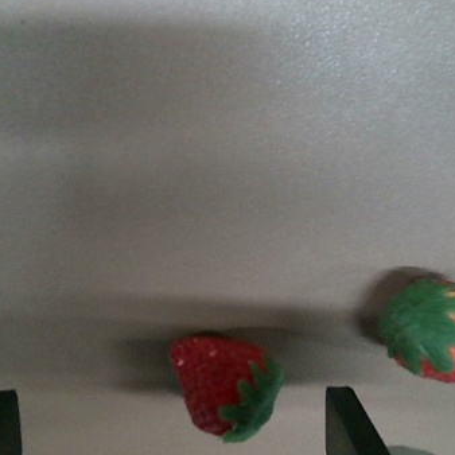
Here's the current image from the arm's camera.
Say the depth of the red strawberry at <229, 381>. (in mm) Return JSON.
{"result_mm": 157}
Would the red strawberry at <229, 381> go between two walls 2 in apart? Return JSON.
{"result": true}
